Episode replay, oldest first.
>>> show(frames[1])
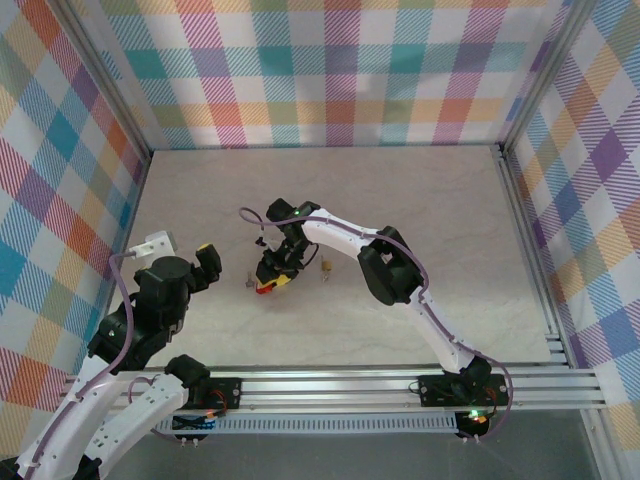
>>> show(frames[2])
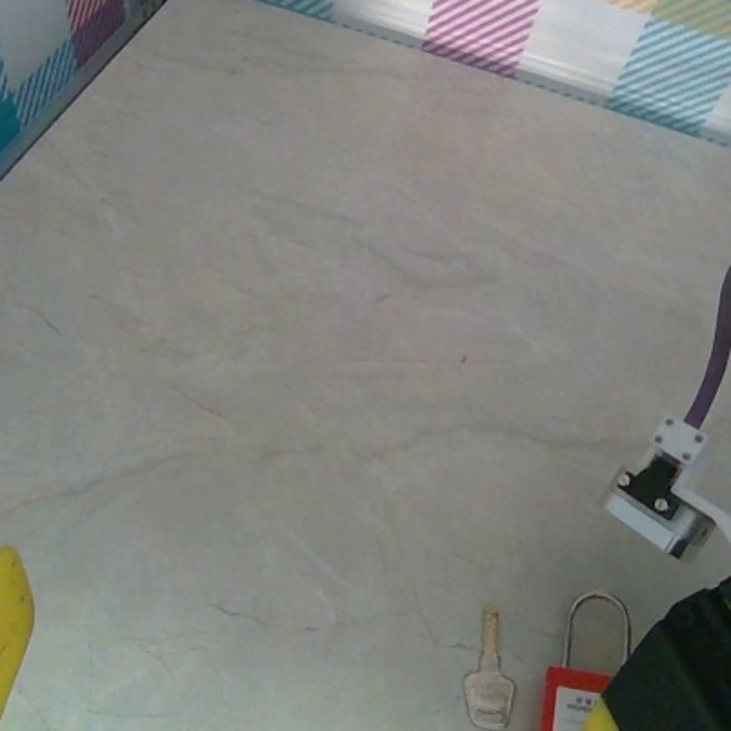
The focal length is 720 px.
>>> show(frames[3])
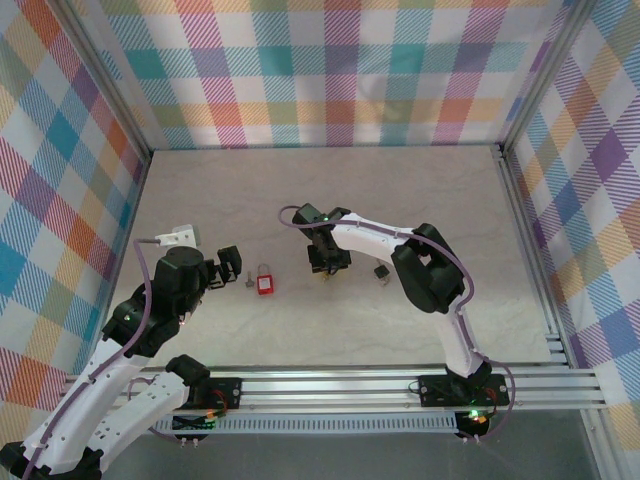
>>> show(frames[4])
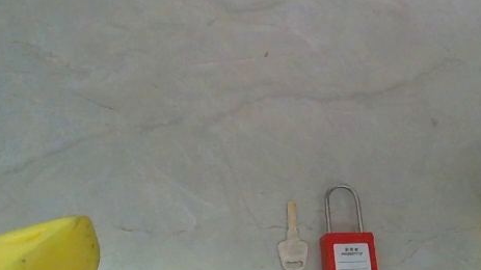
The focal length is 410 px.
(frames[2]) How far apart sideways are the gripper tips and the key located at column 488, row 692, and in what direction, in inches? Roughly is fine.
Right by 2 inches.
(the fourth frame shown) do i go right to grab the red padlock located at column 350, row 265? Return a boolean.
True
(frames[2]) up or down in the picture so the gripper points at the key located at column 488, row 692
Down.
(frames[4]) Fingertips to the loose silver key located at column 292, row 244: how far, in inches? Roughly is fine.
10 inches.
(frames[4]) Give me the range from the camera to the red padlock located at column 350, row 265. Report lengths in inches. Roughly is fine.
12 inches.
